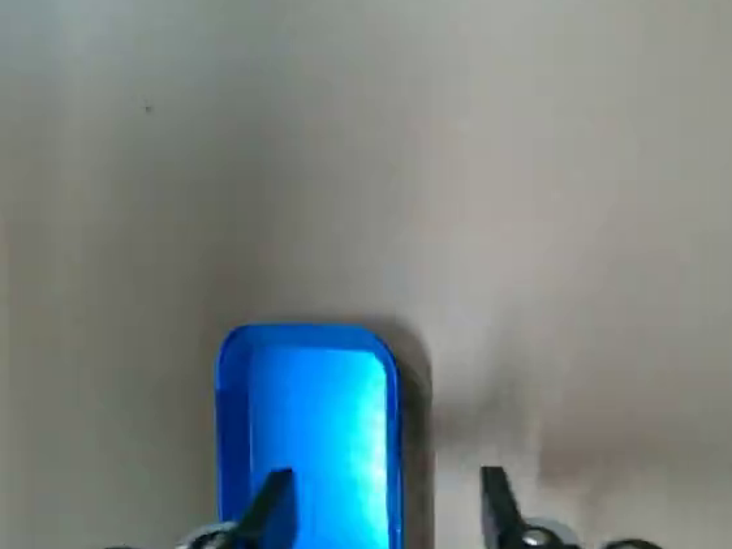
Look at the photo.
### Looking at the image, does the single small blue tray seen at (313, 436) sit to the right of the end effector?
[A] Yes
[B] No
B

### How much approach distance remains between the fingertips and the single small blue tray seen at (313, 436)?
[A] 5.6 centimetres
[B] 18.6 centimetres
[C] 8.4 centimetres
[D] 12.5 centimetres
A

